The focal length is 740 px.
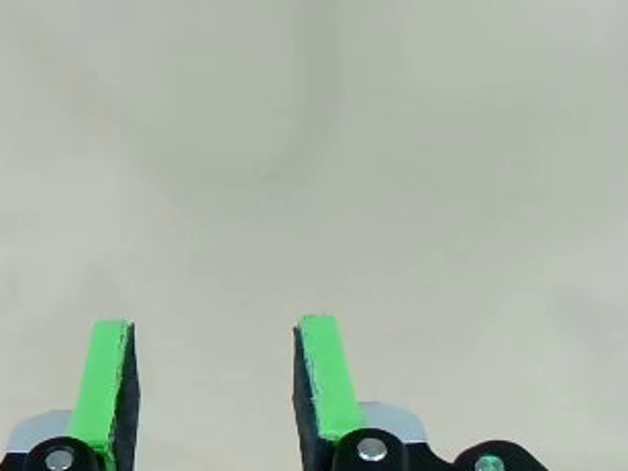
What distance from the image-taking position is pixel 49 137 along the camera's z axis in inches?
15.18

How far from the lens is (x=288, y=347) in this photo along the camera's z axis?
0.380 m

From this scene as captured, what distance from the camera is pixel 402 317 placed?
0.381 m

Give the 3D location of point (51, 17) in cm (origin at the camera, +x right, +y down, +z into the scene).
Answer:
(-14.8, -12.4, 39.0)

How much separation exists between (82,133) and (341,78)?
14.4cm

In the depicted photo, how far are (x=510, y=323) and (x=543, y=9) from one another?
17.3 centimetres

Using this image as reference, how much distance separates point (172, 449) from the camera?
376mm

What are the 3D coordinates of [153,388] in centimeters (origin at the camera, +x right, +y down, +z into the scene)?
(-8.2, 8.1, 37.8)

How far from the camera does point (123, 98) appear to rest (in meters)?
0.387

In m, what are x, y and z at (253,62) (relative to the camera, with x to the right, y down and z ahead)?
(-0.031, -0.093, 0.388)

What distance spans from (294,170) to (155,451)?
0.166 meters

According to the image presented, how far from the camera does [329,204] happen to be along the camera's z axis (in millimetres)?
384

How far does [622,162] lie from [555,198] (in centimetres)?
4.6

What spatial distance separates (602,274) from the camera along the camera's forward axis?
0.382 meters

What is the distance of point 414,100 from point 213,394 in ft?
0.613

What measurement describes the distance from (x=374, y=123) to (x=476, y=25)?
81 millimetres

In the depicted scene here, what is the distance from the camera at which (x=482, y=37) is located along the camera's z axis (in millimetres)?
390

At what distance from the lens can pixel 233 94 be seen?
38.7cm
